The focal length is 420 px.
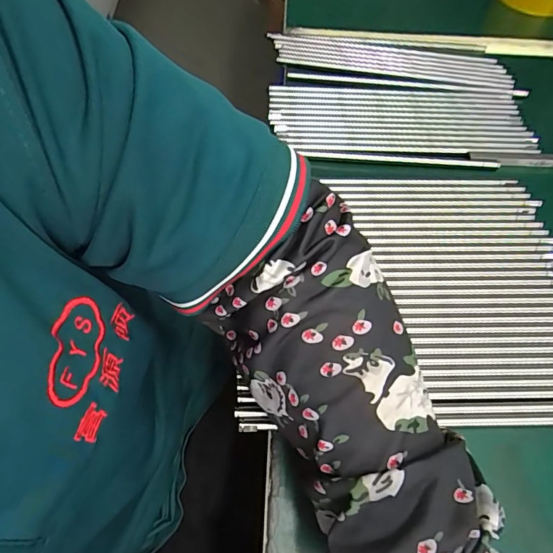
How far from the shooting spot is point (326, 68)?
46.7 centimetres

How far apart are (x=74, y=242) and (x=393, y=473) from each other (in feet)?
0.547

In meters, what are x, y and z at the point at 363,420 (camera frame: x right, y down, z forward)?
(0.038, 0.065, 0.185)

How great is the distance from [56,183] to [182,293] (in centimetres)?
7.7

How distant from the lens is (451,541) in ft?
0.551

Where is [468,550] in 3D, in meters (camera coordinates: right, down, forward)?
(0.079, 0.115, 0.170)

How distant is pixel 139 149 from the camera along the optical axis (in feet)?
0.527

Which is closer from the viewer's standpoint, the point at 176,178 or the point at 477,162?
the point at 176,178

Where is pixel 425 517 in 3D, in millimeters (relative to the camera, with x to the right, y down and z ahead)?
(62, 101, 170)

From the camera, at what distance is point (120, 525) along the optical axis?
263 millimetres

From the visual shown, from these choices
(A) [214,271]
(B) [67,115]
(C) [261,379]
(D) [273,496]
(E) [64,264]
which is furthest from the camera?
(D) [273,496]

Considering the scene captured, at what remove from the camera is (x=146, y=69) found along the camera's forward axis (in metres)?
0.164

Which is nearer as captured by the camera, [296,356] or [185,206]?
[185,206]

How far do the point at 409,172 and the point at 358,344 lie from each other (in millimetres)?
262

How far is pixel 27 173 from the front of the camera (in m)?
0.140

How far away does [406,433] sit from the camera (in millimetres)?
185

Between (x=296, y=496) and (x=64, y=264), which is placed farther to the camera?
(x=296, y=496)

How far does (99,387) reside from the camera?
0.609 feet

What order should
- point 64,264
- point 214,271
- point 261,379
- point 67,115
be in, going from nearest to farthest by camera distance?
point 67,115
point 64,264
point 214,271
point 261,379

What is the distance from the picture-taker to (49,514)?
0.568ft

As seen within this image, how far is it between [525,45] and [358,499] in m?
0.550

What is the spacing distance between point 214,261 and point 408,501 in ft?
0.438

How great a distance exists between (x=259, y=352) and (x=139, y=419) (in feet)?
0.355
